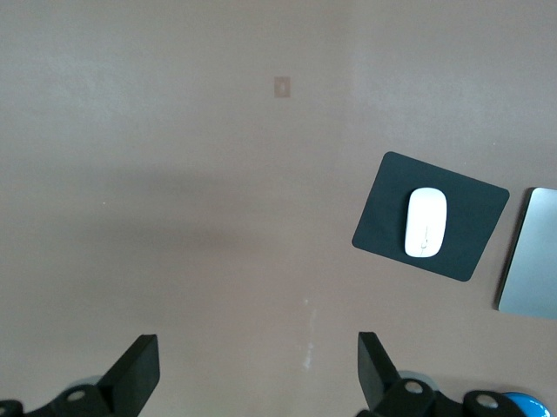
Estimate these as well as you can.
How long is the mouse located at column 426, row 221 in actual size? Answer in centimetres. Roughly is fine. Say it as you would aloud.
Eleven centimetres

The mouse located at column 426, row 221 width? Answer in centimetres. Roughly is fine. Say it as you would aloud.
Six centimetres

